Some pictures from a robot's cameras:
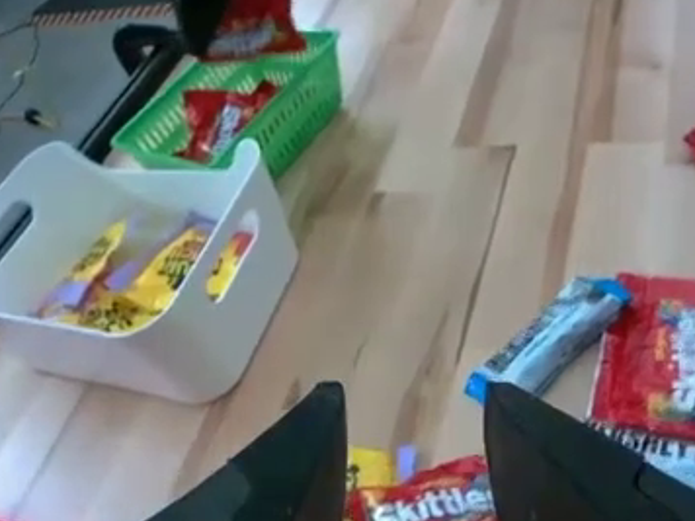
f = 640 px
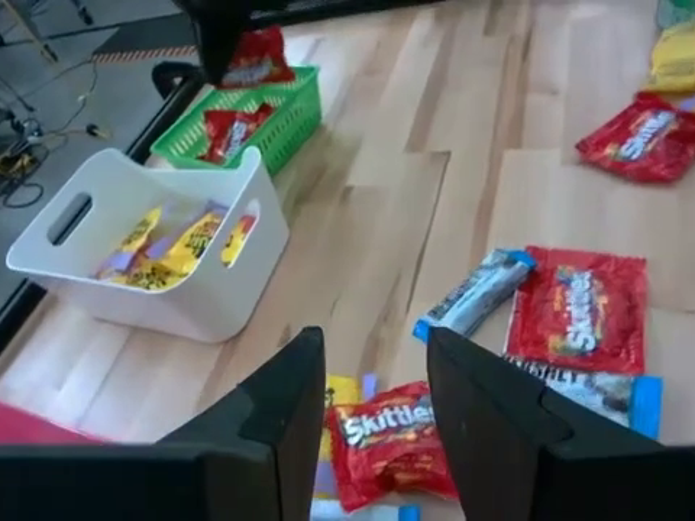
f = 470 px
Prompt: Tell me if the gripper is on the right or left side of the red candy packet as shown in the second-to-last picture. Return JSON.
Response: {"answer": "left"}

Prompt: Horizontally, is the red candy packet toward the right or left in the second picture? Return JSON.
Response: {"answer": "right"}

